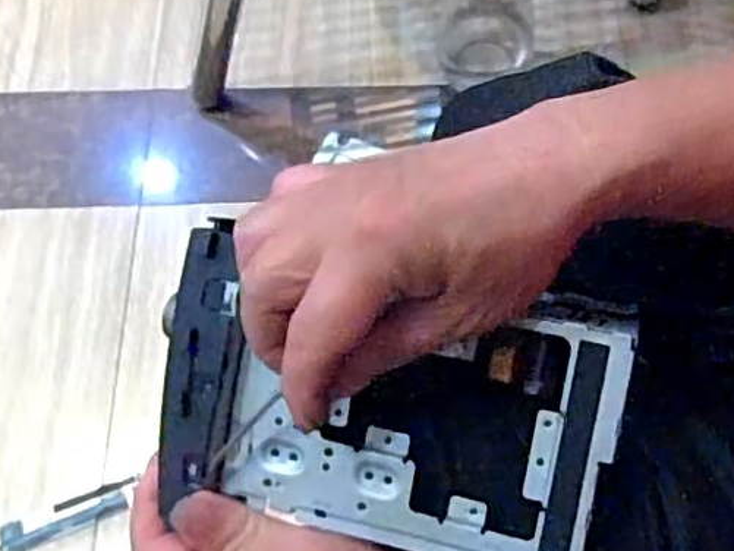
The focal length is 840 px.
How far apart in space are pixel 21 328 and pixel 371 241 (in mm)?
767

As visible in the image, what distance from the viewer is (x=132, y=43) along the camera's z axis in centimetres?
108.8

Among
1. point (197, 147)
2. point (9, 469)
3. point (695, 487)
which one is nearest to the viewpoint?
point (695, 487)

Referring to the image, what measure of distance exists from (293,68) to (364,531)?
0.788 m

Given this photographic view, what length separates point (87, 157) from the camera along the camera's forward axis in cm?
101.1

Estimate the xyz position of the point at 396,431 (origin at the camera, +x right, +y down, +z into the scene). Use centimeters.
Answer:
(1.3, 6.3, 34.4)

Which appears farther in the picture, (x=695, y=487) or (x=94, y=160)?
(x=94, y=160)

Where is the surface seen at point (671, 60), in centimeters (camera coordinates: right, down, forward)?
(37.7, -26.6, 99.5)

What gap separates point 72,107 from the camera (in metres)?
1.054

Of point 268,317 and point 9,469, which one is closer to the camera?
point 268,317

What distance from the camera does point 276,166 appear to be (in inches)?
38.94

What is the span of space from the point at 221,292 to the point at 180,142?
0.699 meters

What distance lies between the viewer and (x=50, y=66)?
1.074 m

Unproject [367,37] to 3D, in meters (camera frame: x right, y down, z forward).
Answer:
(0.004, -0.296, 1.055)

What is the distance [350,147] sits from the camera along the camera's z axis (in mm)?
987

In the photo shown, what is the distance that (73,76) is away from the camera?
3.512 ft

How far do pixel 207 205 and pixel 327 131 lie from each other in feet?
0.529

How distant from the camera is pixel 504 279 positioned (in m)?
0.290

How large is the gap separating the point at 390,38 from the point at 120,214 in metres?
0.380

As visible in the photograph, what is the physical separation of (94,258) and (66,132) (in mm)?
162

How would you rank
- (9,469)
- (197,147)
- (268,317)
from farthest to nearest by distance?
(197,147), (9,469), (268,317)

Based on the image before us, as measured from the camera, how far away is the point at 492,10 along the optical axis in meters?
0.966
